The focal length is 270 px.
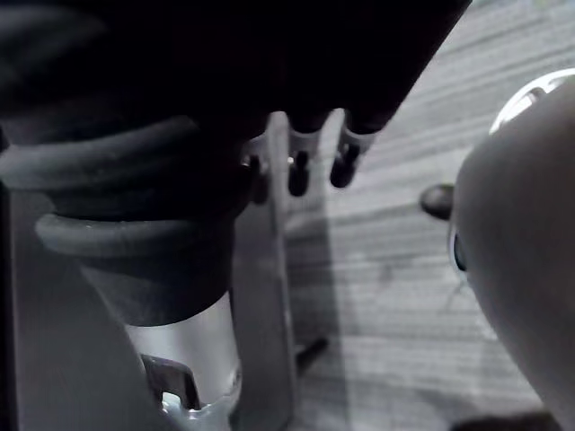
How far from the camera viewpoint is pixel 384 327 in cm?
56.9

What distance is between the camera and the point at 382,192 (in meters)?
0.56

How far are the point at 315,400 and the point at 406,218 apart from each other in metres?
0.47

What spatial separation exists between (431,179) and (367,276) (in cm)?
23.1

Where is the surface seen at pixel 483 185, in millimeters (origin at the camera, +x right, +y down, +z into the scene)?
(105, -22, 140)

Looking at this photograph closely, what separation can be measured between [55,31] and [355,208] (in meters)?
0.59

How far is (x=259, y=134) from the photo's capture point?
0.07m

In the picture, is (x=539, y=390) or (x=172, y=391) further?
(x=539, y=390)

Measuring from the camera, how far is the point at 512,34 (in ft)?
1.49

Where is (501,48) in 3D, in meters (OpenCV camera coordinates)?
(0.384, -0.310, 0.463)

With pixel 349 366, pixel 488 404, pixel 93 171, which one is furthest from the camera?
pixel 349 366

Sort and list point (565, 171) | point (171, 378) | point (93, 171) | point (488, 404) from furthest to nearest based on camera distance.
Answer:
point (488, 404) > point (565, 171) > point (171, 378) > point (93, 171)

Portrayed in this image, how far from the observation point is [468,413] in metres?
0.49

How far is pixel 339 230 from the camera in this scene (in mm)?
613

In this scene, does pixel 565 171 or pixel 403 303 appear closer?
pixel 565 171

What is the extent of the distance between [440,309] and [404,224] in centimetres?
17.3

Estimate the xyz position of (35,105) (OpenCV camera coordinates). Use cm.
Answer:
(-3.5, -1.7, 3.8)

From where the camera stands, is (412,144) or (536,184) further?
(412,144)

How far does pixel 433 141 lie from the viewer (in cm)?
51.7

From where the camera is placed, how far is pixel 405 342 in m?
0.55

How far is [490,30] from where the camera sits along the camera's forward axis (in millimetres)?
467

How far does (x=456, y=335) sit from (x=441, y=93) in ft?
1.49

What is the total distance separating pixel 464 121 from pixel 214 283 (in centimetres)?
59.1
